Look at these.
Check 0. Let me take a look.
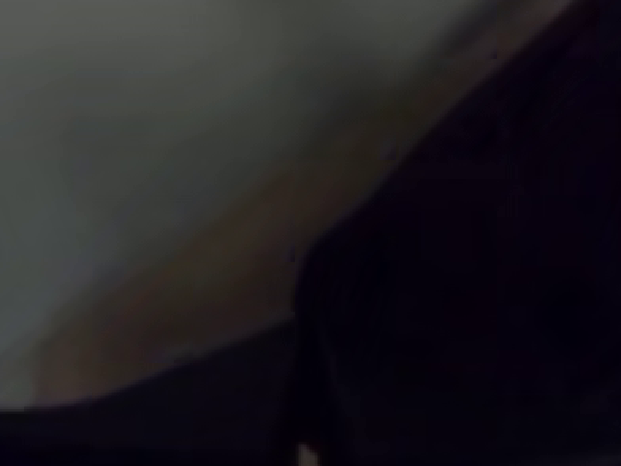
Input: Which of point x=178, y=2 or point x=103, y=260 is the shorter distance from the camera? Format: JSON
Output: {"estimate": "point x=178, y=2"}
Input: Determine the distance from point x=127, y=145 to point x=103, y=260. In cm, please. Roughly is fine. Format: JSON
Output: {"estimate_cm": 18}
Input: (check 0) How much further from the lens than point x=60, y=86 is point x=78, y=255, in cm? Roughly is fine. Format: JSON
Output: {"estimate_cm": 11}
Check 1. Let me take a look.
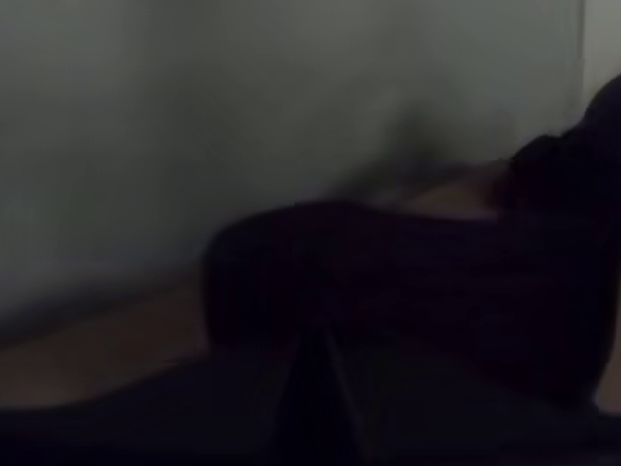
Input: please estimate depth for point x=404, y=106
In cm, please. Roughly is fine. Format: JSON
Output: {"estimate_cm": 99}
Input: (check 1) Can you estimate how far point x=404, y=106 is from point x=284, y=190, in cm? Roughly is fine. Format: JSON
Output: {"estimate_cm": 28}
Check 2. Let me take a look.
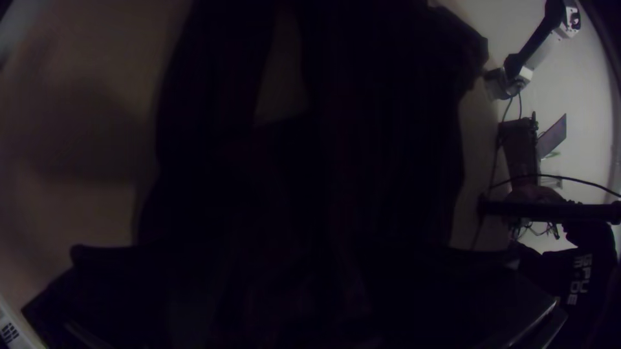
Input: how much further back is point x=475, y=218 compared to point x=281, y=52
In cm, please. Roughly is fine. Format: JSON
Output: {"estimate_cm": 13}
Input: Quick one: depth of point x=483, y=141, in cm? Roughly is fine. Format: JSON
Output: {"estimate_cm": 34}
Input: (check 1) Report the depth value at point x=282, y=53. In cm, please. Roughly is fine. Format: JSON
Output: {"estimate_cm": 82}
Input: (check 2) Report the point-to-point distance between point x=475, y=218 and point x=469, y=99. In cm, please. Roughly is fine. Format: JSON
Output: {"estimate_cm": 23}
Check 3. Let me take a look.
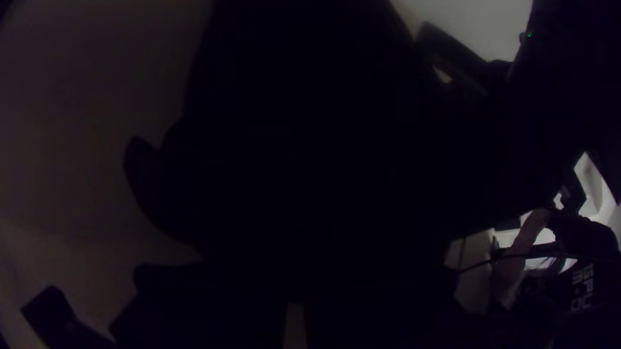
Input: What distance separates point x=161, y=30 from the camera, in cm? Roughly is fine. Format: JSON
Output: {"estimate_cm": 12}
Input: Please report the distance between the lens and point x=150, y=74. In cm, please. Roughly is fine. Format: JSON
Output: {"estimate_cm": 12}
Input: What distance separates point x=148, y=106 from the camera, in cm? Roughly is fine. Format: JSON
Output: {"estimate_cm": 11}
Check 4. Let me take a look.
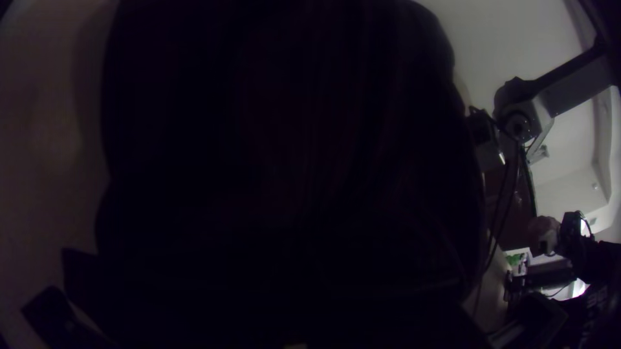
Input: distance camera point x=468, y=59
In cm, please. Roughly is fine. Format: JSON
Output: {"estimate_cm": 26}
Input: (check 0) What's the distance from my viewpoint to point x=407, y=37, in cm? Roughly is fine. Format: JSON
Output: {"estimate_cm": 78}
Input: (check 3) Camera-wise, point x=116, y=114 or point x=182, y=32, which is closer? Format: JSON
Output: {"estimate": "point x=116, y=114"}
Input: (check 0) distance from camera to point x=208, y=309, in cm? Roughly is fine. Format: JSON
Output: {"estimate_cm": 52}
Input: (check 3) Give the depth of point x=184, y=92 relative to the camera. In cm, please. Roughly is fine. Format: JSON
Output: {"estimate_cm": 12}
